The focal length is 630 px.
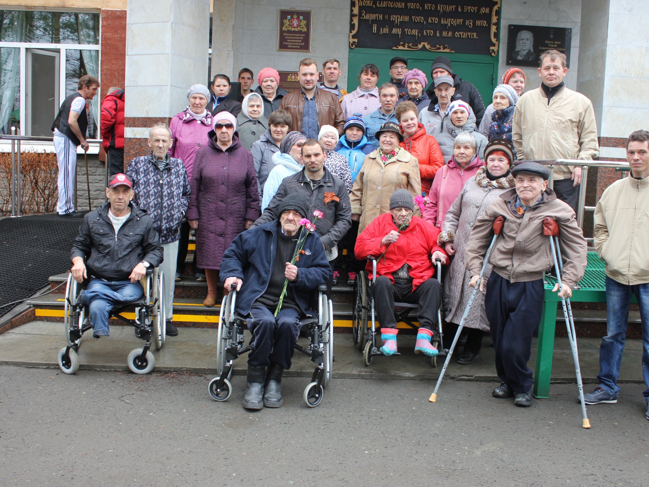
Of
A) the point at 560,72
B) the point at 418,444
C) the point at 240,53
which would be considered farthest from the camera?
the point at 240,53

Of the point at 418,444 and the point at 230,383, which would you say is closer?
the point at 418,444

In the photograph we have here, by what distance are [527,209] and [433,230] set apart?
1.13m

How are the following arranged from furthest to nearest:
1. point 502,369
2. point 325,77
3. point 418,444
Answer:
point 325,77 > point 502,369 > point 418,444

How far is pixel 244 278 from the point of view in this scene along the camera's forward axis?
4907mm

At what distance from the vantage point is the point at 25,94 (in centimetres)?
1130

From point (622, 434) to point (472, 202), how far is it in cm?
210

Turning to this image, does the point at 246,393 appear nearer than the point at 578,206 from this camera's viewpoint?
Yes

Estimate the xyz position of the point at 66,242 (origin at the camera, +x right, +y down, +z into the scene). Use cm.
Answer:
(-313, -1, 768)

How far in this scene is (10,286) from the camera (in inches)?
262

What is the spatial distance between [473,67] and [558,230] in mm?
6422

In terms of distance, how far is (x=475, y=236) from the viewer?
4818 mm

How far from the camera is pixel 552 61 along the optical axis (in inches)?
226

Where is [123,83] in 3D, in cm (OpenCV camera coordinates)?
(-346, -276, 1092)

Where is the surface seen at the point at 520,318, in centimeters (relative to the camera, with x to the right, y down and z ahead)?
(142, 54, 459)

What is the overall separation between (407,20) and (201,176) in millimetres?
5539

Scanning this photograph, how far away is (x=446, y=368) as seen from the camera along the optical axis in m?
5.35

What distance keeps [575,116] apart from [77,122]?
624cm

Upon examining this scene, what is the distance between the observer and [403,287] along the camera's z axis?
5347 mm

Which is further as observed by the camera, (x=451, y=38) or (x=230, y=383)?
(x=451, y=38)

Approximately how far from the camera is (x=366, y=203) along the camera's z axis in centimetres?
613

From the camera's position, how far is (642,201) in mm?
4578

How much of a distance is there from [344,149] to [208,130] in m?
1.42
